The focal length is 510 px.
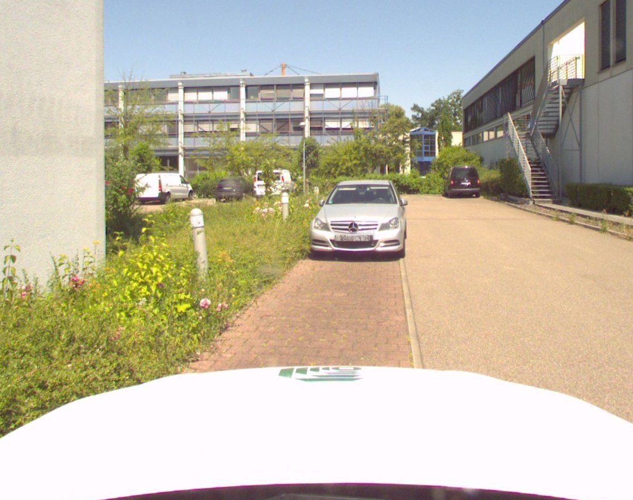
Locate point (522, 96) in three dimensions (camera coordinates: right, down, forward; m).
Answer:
(13.26, -9.76, 31.72)

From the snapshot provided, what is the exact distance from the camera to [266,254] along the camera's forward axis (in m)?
7.77

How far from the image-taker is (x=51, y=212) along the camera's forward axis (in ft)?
30.6

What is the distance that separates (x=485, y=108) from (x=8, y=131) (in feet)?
137

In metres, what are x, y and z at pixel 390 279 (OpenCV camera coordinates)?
(1.10, 0.40, 7.69)

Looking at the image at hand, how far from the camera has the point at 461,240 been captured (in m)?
12.0

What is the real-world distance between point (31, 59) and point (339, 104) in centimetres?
3789

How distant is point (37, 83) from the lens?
863 cm

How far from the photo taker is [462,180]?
2872 centimetres

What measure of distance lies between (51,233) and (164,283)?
5.47 meters

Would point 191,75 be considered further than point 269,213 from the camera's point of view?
Yes

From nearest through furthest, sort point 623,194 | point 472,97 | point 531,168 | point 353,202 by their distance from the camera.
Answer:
point 353,202
point 623,194
point 531,168
point 472,97

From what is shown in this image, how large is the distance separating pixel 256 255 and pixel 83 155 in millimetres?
4953

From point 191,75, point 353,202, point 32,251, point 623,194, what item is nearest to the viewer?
point 32,251

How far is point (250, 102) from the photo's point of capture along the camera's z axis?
4557 cm

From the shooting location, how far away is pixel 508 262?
893 centimetres

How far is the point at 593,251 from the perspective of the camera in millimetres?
10143

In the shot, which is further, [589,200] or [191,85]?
[191,85]

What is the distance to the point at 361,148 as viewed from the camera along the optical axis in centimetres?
3375

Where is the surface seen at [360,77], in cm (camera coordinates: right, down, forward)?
(388, -1517, 4351)

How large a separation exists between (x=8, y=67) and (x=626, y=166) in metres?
18.8

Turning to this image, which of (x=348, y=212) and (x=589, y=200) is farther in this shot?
(x=589, y=200)

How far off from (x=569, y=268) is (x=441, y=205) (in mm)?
16532
